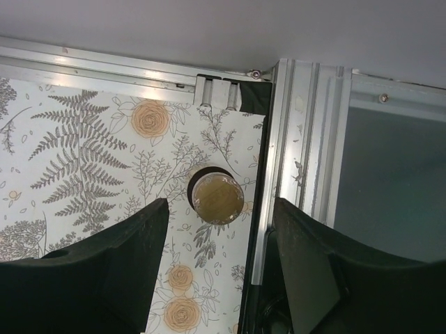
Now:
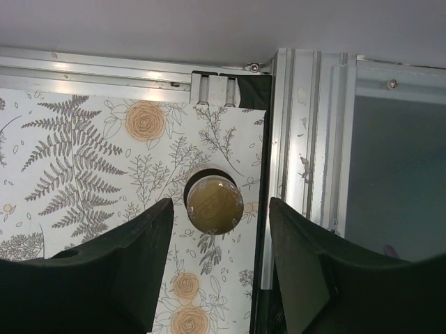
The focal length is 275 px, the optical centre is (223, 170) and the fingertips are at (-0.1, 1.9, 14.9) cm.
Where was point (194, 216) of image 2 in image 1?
[200, 207]
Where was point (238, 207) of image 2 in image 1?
[239, 201]
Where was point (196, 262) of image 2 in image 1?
[192, 255]
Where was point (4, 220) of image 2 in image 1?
[9, 206]
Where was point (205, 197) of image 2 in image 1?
[210, 191]
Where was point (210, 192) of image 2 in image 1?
[215, 186]
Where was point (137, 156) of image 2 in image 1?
[141, 151]
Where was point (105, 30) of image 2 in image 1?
[117, 31]
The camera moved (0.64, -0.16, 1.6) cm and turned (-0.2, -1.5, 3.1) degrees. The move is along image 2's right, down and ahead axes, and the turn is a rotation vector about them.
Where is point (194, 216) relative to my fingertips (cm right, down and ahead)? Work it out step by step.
In image 1: (200, 207)
Lens distortion: small
With the camera's turn undone = (200, 207) rotated by (0.2, 1.5, -3.1) degrees = (209, 207)
Parallax in x = 209 - 194 = 15 px
Pixels from centre = 209 - 223 = -14 px
Depth = (focal length · move right - pixels from centre · move ahead) / parallax = (275 · 0.64 - (-14) · 1.6) / 15 = (176 - (-22.4)) / 15 = 198.4 / 15 = 13.2 cm
Right of the camera = (x - centre x) · depth / focal length = (194 - 223) · 13.2 / 275 = -1.4 cm
Down from the camera = (y - centre y) · depth / focal length = (216 - 170) · 13.2 / 275 = 2.2 cm
Offset = (right, down, depth) - fingertips = (-1.4, 2.2, 13.2) - (-0.1, 1.9, 14.9) = (-1.3, 0.3, -1.7) cm
Between the fingers? maybe
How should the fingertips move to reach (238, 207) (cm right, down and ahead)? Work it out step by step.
In image 1: (239, 201)
Lens distortion: small
With the camera's turn undone = (239, 201) rotated by (0.2, 1.5, -3.1) degrees = (248, 199)
Parallax in x = 248 - 238 = 10 px
Pixels from centre = 248 - 223 = 25 px
Depth = (focal length · move right - pixels from centre · move ahead) / parallax = (275 · 0.64 - 25 · 1.6) / 10 = (176 - 40) / 10 = 136 / 10 = 13.6 cm
Right of the camera = (x - centre x) · depth / focal length = (238 - 223) · 13.6 / 275 = 0.7 cm
Down from the camera = (y - centre y) · depth / focal length = (207 - 170) · 13.6 / 275 = 1.8 cm
Offset = (right, down, depth) - fingertips = (0.7, 1.8, 13.6) - (-0.1, 1.9, 14.9) = (0.8, -0.1, -1.3) cm
Between the fingers? maybe
